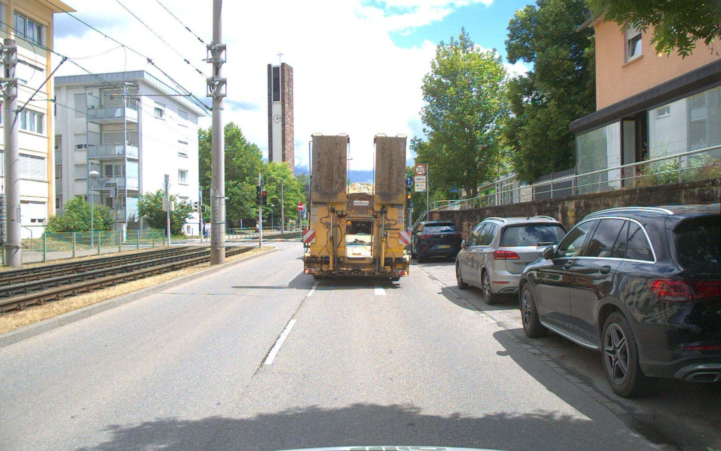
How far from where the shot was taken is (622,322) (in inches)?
217

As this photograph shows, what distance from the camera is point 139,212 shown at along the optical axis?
51.9m

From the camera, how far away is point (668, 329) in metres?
4.81

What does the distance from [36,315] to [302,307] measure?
14.7ft

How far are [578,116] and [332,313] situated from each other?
17351 millimetres

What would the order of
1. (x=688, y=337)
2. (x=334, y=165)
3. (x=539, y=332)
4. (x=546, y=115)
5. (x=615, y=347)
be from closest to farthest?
(x=688, y=337), (x=615, y=347), (x=539, y=332), (x=334, y=165), (x=546, y=115)

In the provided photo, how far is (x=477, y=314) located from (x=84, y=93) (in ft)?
177

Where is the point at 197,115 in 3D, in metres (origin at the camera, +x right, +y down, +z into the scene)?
(-17.62, -10.62, 63.31)

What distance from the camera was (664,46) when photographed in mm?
5199

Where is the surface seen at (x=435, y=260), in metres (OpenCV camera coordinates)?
(2.77, 1.48, 24.47)

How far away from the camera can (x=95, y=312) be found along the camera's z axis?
974cm

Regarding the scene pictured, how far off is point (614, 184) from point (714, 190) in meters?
3.57

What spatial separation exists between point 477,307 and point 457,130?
22.7m

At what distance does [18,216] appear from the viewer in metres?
21.9

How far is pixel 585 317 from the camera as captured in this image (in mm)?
6337

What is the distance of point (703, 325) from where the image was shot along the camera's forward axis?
15.4 feet

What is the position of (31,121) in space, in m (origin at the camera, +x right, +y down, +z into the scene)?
(-20.52, -5.86, 37.18)

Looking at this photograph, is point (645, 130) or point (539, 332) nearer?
point (539, 332)

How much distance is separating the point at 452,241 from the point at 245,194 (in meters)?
52.2

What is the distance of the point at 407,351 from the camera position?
7.33m

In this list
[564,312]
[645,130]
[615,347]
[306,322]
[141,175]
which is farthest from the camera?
[141,175]

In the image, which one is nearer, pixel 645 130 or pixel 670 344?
pixel 670 344
